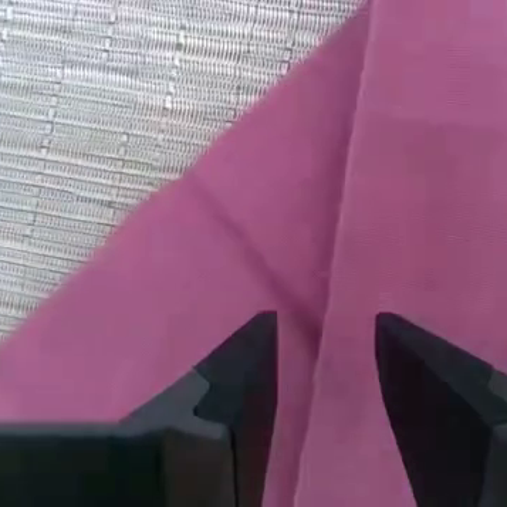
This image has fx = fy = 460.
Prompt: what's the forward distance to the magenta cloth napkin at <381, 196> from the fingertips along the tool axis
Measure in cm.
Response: 3.5

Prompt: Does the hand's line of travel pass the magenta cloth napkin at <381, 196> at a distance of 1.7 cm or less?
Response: No.

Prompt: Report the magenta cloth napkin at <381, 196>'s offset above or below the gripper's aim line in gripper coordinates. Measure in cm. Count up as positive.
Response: 2.6

